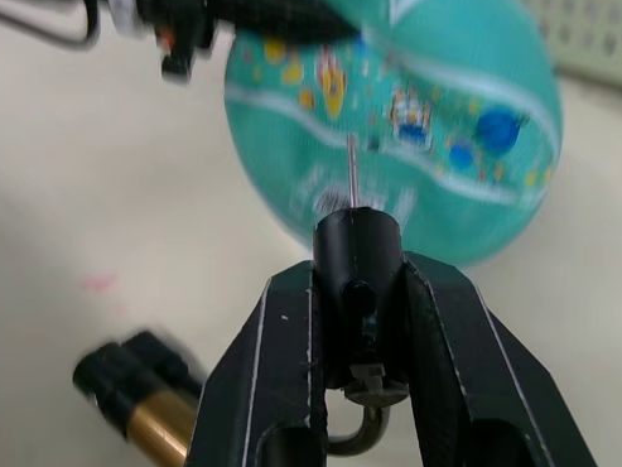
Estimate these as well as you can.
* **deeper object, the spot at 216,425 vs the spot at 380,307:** The spot at 380,307
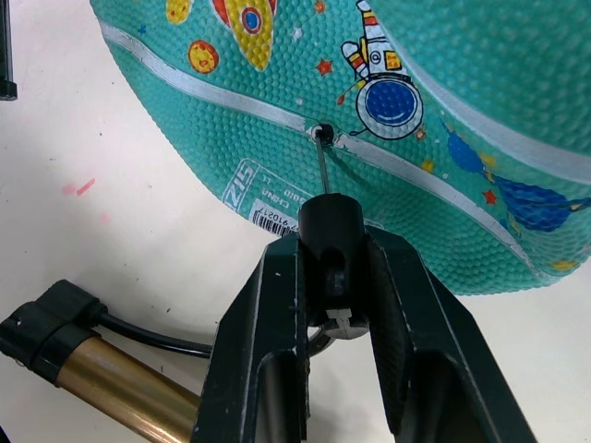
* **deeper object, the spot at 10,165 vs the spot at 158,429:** The spot at 10,165
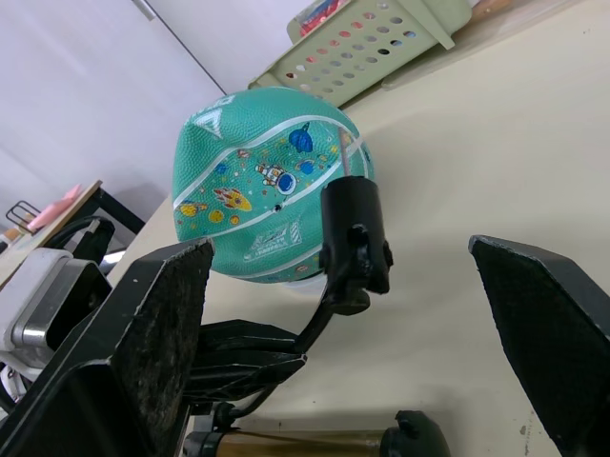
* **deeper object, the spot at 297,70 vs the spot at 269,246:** The spot at 297,70
